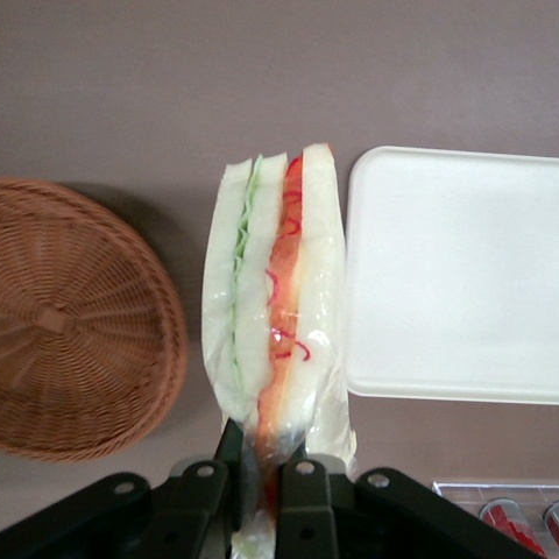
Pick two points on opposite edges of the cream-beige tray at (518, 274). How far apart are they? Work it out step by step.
True size: about 27.1 cm
Opposite edges: (513, 402), (524, 156)
Size in pixels = sqrt((524 - 513)^2 + (402 - 156)^2) = 246 px
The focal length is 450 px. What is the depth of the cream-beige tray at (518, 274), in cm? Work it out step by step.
Distance = focal length * true size / size in pixels = 450 * 27.1 / 246 = 49.6 cm
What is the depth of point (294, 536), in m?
0.085
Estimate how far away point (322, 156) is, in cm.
17.8
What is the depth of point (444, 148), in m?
0.436
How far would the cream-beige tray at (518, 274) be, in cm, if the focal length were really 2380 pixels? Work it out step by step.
Distance = focal length * true size / size in pixels = 2380 * 27.1 / 246 = 262.2 cm
